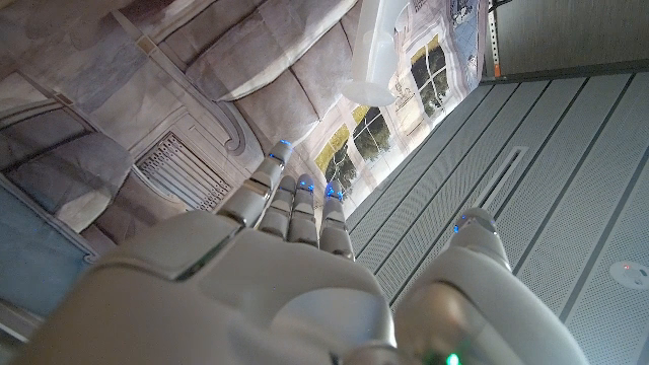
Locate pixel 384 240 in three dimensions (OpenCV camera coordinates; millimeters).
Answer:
(393, 323, 1583)

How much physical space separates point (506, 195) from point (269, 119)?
1.471 metres

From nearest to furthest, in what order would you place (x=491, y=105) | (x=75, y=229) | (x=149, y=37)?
(x=149, y=37), (x=75, y=229), (x=491, y=105)

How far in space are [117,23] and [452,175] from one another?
1792 millimetres

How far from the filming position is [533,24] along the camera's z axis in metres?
1.702

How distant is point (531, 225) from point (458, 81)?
0.818 meters

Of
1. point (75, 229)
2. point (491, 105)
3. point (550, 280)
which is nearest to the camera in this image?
point (75, 229)

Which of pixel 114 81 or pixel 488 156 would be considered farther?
pixel 488 156

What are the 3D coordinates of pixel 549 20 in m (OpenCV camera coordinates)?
(1.576, -1.122, 1.623)

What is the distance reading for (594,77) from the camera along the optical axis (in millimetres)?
1588

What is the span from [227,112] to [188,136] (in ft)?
0.361

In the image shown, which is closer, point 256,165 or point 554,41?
point 256,165

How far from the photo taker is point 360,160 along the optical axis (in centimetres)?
83.8

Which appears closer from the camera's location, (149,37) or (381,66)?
(381,66)

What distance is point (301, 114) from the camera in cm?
58.2

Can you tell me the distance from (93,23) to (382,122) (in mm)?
758

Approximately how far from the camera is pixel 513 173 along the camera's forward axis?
1431 mm

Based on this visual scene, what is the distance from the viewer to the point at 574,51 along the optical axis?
163.0cm

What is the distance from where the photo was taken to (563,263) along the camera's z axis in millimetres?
1039

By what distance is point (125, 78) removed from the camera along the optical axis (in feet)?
1.474

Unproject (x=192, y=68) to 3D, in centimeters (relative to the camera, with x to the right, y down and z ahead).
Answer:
(-27.8, -23.1, 46.3)

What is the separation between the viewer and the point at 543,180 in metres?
1.308

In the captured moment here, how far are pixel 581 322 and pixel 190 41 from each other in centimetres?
154.7
